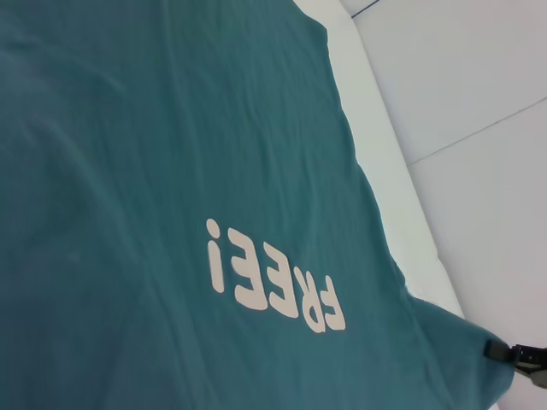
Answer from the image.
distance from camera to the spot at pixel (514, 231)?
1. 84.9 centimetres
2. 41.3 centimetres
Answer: 1
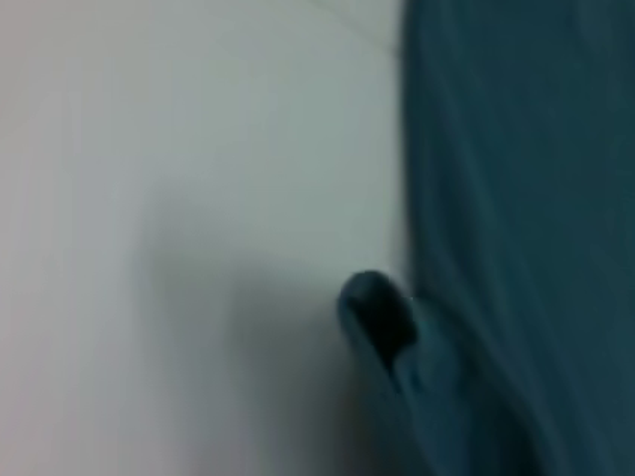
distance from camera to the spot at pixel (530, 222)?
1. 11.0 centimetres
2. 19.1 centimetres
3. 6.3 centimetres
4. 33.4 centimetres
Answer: 4
